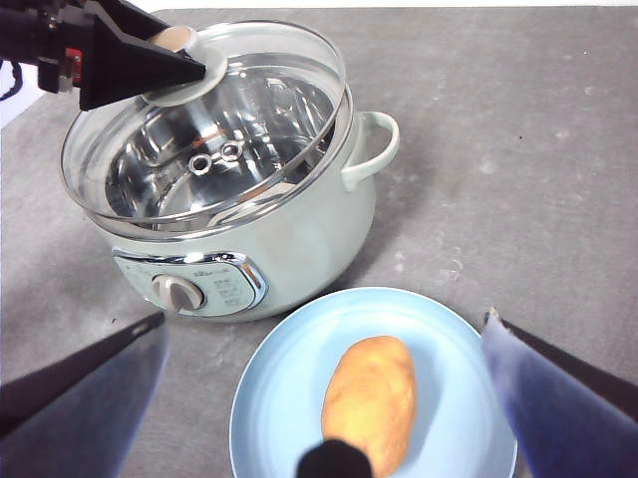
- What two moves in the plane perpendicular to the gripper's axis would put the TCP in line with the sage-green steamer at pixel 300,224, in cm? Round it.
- 2 centimetres to the left, 4 centimetres down
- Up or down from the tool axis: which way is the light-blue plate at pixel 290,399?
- down
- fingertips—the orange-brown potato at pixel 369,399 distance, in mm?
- 172 millimetres
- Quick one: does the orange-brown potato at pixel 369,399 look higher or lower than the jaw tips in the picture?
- lower
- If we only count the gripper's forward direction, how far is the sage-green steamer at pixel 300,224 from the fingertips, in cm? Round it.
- 19 centimetres
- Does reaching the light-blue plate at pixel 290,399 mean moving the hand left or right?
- left
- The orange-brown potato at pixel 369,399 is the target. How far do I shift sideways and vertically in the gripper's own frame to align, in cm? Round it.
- 3 centimetres to the right, 13 centimetres down
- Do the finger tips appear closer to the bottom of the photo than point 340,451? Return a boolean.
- false
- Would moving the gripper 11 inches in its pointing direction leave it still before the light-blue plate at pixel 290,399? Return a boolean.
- false
